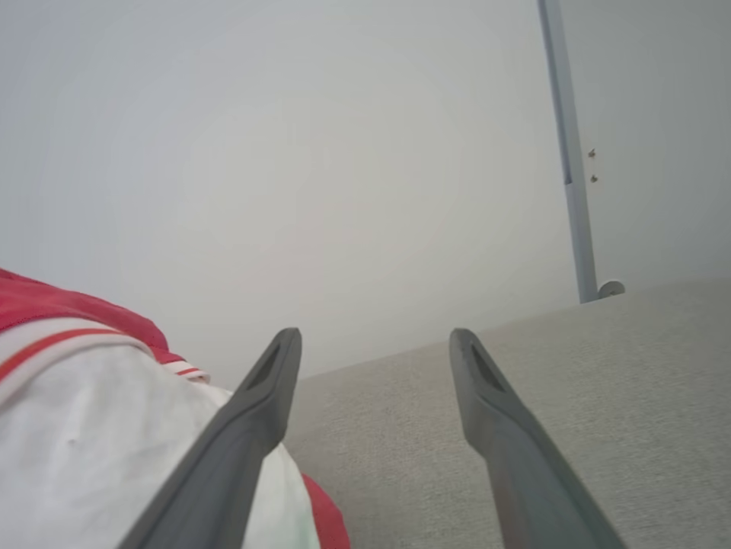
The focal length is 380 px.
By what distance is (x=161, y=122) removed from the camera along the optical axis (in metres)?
0.481

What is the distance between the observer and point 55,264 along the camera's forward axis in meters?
0.550

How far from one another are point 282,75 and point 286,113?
0.143 feet

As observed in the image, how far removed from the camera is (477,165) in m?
0.496

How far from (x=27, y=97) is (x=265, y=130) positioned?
1.043ft

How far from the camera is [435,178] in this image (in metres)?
0.502

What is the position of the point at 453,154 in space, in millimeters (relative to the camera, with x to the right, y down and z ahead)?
(116, -159, 492)

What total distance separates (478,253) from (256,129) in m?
0.345

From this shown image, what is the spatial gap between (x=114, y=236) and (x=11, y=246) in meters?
0.165

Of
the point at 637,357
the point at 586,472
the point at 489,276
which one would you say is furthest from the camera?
the point at 489,276

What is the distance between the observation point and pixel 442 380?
353 mm

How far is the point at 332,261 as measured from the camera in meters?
0.542

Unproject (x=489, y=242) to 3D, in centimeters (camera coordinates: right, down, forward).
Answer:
(17.6, -4.5, 53.0)

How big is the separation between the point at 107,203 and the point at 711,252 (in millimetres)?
910

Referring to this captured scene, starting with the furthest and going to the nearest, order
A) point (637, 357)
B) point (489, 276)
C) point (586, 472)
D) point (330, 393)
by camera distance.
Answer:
point (489, 276) > point (330, 393) > point (637, 357) > point (586, 472)

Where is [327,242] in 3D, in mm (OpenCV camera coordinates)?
(-54, -45, 534)

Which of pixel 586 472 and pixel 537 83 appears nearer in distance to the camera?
pixel 586 472

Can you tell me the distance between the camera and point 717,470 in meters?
0.198

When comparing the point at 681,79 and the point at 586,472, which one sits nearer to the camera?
the point at 586,472

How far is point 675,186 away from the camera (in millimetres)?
538

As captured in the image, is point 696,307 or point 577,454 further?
point 696,307

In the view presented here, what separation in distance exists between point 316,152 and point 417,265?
210 millimetres

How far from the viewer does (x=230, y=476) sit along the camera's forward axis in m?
0.066
